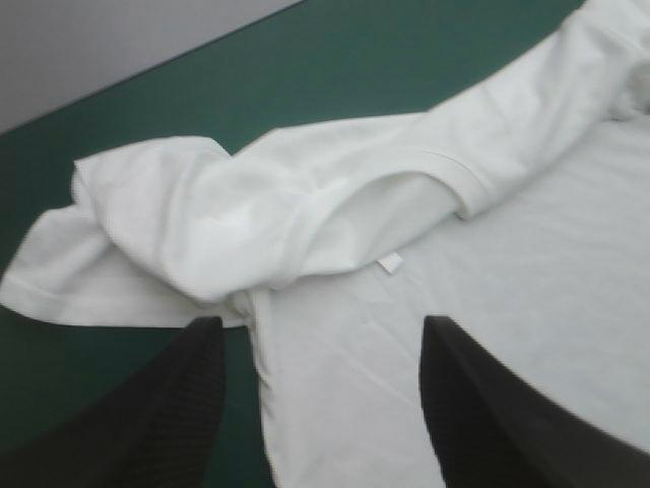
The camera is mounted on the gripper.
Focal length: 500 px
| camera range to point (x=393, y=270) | 355 mm |
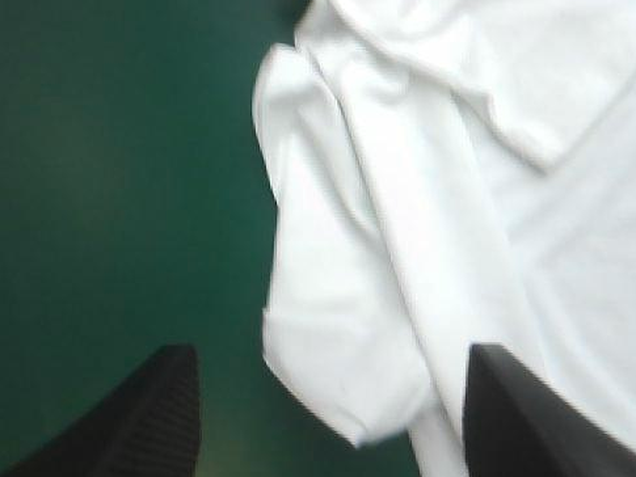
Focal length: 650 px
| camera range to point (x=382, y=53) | 333 mm |
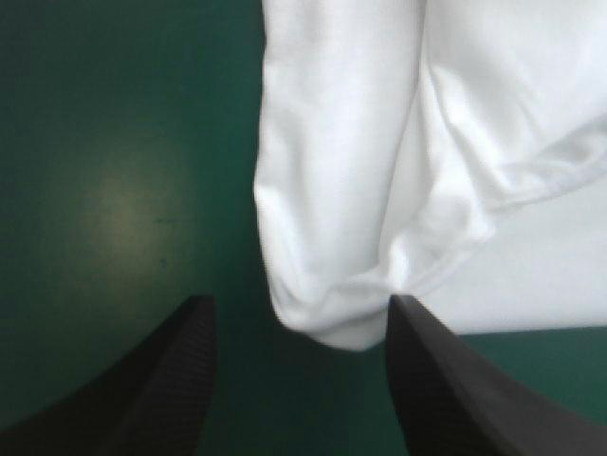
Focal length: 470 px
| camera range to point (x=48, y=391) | 161 mm |
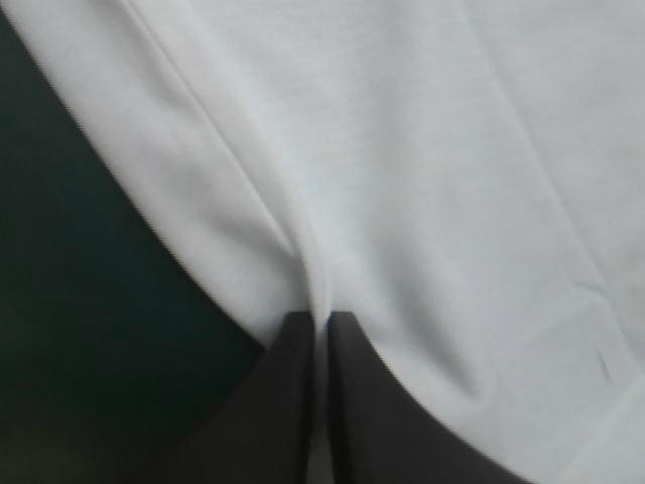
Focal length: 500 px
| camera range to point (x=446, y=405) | 129 mm |
